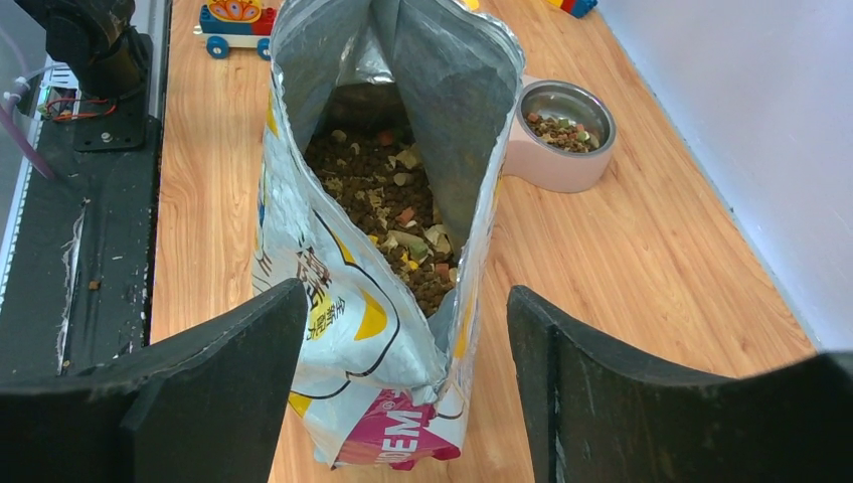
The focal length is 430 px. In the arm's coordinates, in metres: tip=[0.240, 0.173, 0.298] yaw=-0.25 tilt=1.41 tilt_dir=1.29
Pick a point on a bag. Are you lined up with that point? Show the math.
Bag: at (383, 60)
Spot straight below the gripper: (404, 291)
Gap right in the image ≈ -0.010 m
Gap up in the image ≈ 0.193 m
Image right, in the arm's axes = (cos(yaw), sin(yaw)) = (cos(-0.25), sin(-0.25)) = (0.969, -0.247)
Image up, in the arm's axes = (-sin(yaw), cos(yaw)) = (0.247, 0.969)
Move = gap right × image right + gap up × image up = -0.010 × (0.969, -0.247) + 0.193 × (0.247, 0.969) = (0.038, 0.189) m
New position = tip + move = (0.240, 0.173) + (0.038, 0.189) = (0.278, 0.362) m
Length of the move = √(0.038² + 0.189²) = 0.193 m
Lined up (within 0.02 m)? 0.193 ≥ 0.02, so no
